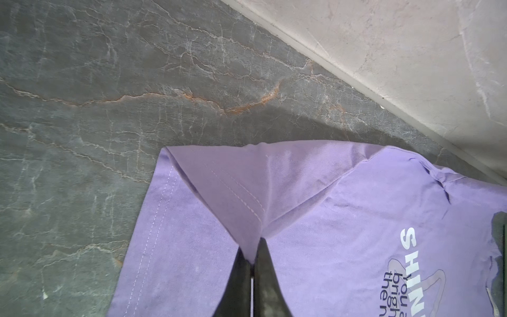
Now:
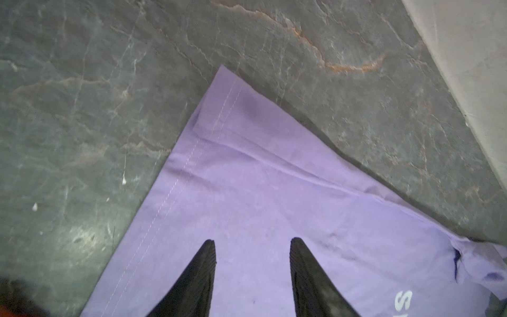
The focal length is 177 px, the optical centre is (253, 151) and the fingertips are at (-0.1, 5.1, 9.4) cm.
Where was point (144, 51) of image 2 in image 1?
[40, 167]
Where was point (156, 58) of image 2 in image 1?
[54, 168]
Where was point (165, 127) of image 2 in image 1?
[78, 226]
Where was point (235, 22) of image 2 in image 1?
[126, 110]
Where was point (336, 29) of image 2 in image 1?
[225, 80]
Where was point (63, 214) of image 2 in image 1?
out of view
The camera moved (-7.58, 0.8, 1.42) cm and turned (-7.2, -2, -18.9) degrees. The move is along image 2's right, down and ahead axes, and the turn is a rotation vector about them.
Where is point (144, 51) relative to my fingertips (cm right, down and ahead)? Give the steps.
Same point in image 1: (40, 167)
Lens distortion: small
With the camera's turn undone = (40, 167) rotated by (7.2, 2, 18.9) degrees = (60, 77)
Disparity in x = 60 - 144 = -84 px
Pixels from centre = 60 - 253 = -193 px
Depth = (focal length · move right - pixels from centre · move ahead) / disparity = (177 · (-7.58) - (-193) · 1.42) / (-84) = (-1341.66 - (-274.06)) / (-84) = -1067.6 / (-84) = 12.7 cm
Right of the camera ≈ -7.8 cm
Down from the camera ≈ -6.6 cm
From the fingertips = (right, down, depth) - fingertips = (-7.8, -6.6, 12.7) - (-0.1, 5.1, 9.4) = (-7.7, -11.7, 3.3) cm
Would closing now pinch that exact spot? no
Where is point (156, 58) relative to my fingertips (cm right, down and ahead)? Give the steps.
Same point in image 1: (54, 168)
Lens distortion: small
With the camera's turn undone = (54, 168) rotated by (7.2, 2, 18.9) degrees = (73, 83)
Disparity in x = 73 - 156 = -83 px
Pixels from centre = 73 - 253 = -180 px
Depth = (focal length · move right - pixels from centre · move ahead) / disparity = (177 · (-7.58) - (-180) · 1.42) / (-83) = (-1341.66 - (-255.6)) / (-83) = -1086.06 / (-83) = 13.1 cm
Right of the camera ≈ -7.2 cm
Down from the camera ≈ -6.3 cm
From the fingertips = (right, down, depth) - fingertips = (-7.2, -6.3, 13.1) - (-0.1, 5.1, 9.4) = (-7.1, -11.4, 3.7) cm
Would closing now pinch that exact spot? no
